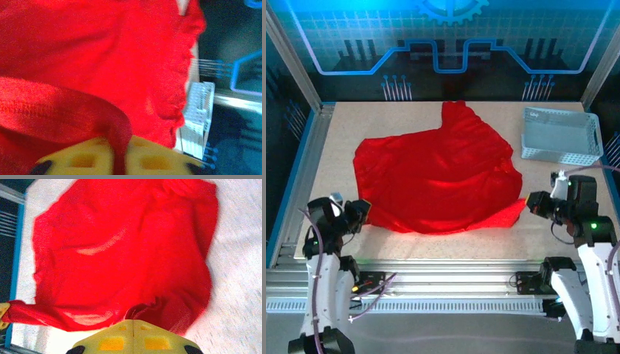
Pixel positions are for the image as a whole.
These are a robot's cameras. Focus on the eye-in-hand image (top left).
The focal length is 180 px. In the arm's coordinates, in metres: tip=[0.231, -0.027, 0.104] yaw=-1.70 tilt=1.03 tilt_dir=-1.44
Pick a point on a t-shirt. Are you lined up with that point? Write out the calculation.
T-shirt: pixel (89, 41)
Where the gripper would land if it went straight down: (22, 105)
Gap right in the picture: about 0.080 m
Gap up in the picture: about 0.048 m
Picture right, in the arm's axes = (cos(yaw), sin(yaw)) = (cos(-1.70), sin(-1.70)) = (-0.129, -0.992)
Picture up, in the arm's axes = (-sin(yaw), cos(yaw)) = (0.992, -0.129)
Move = gap right * picture right + gap up * picture up = 0.080 * (-0.129, -0.992) + 0.048 * (0.992, -0.129) = (0.037, -0.086) m
Target = tip + move = (0.231, -0.027) + (0.037, -0.086) = (0.268, -0.113) m
Length of the move = sqrt(0.037^2 + (-0.086)^2) = 0.094 m
Lined up (within 0.02 m)? 0.094 >= 0.02, so no
